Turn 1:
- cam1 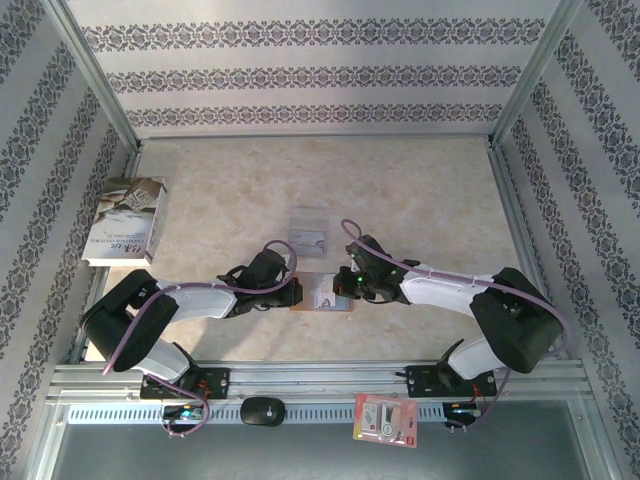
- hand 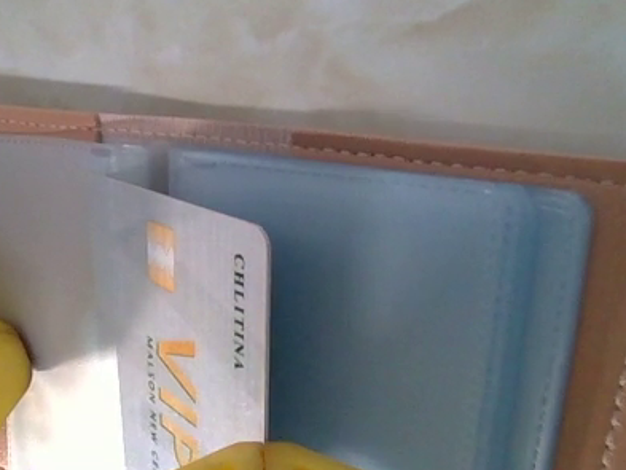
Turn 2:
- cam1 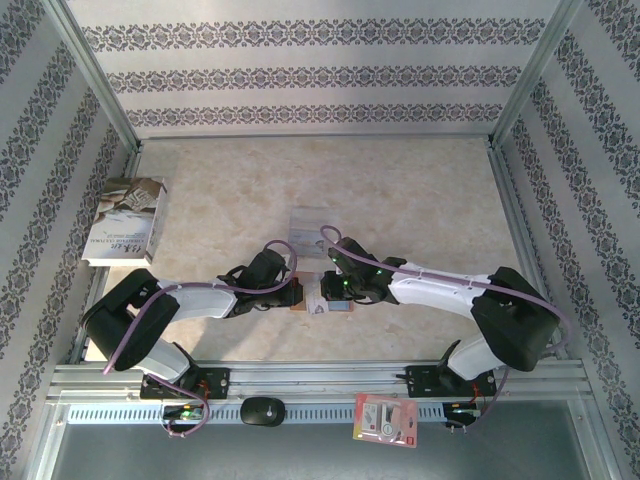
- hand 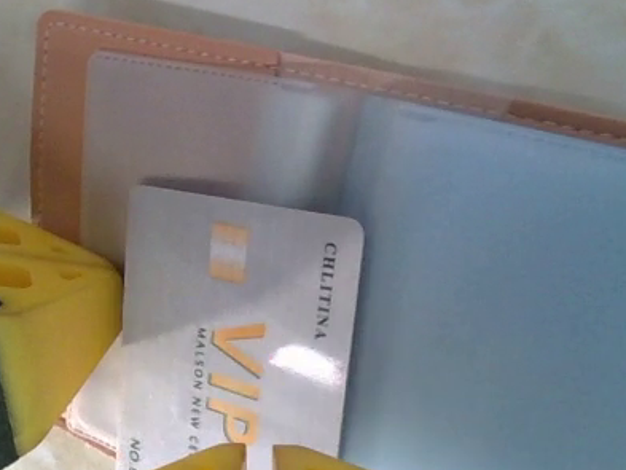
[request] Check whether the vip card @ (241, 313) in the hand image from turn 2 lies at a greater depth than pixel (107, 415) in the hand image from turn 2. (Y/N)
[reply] N
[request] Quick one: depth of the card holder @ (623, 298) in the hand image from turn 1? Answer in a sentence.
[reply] The distance from the camera to the card holder @ (623, 298) in the hand image from turn 1 is 8.9 centimetres.
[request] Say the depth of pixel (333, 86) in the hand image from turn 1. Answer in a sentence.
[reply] From where the picture was taken, pixel (333, 86) in the hand image from turn 1 is about 10.7 centimetres away.
